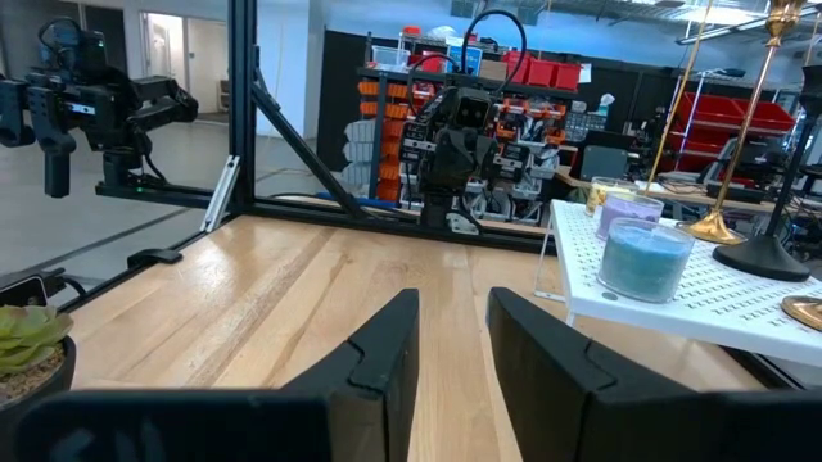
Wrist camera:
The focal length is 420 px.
left/right shift for the black holder at (758, 257): right by 28.6 cm
the black holder at (758, 257) ahead of fingertips along the gripper's pointing direction: 23.0 cm
